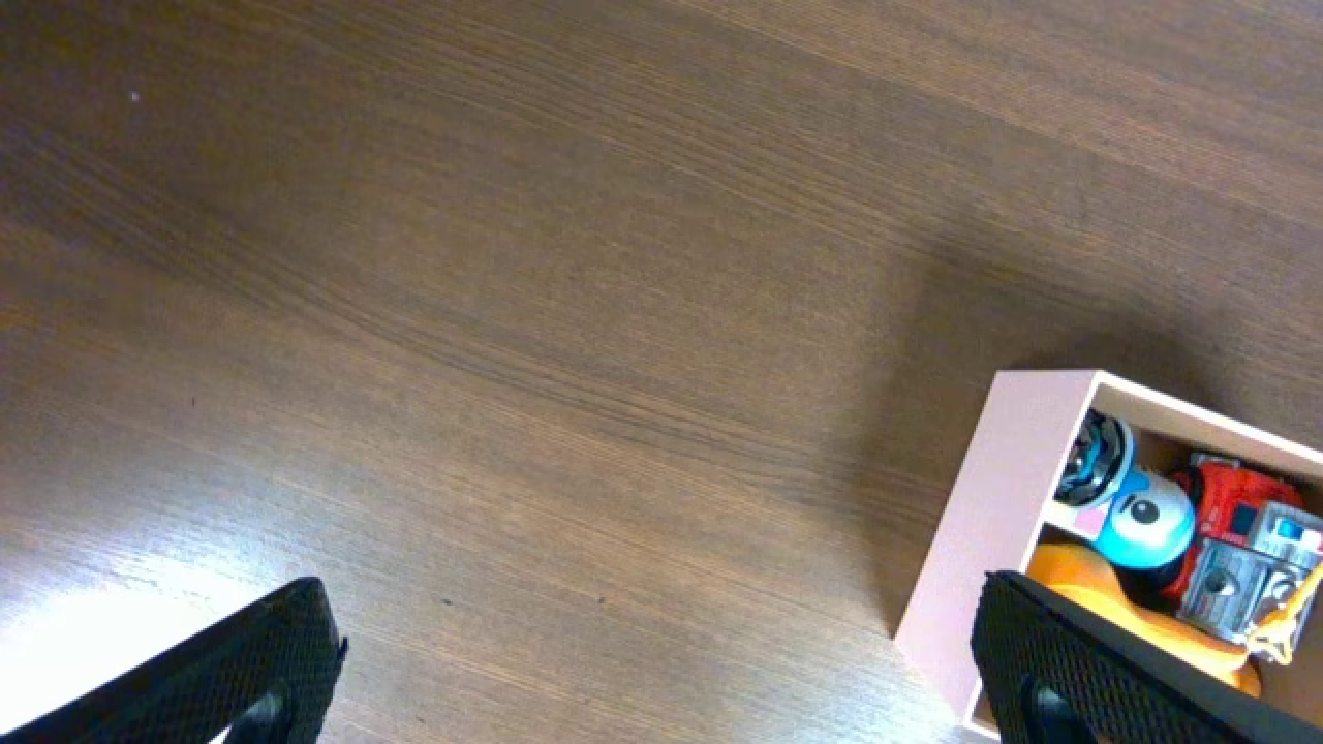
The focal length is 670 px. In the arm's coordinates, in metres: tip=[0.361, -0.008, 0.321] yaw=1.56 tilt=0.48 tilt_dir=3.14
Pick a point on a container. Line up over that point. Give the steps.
Container: pixel (993, 517)
Where the gripper would land: (664, 441)
Gap right in the image ≈ 0.181 m
Gap up in the image ≈ -0.035 m
Image right, in the arm's axes = (cos(yaw), sin(yaw)) = (cos(1.56), sin(1.56)) = (0.011, 1.000)
Image up, in the arm's axes = (-sin(yaw), cos(yaw)) = (-1.000, 0.011)
Move = gap right × image right + gap up × image up = 0.181 × (0.011, 1.000) + (-0.035) × (-1.000, 0.011) = (0.037, 0.181) m
New position = tip + move = (0.361, -0.008) + (0.037, 0.181) = (0.398, 0.173) m
Distance to move = √(0.037² + 0.181²) = 0.185 m
Lined up to begin with (within 0.02 m)? 0.185 ≥ 0.02, so no
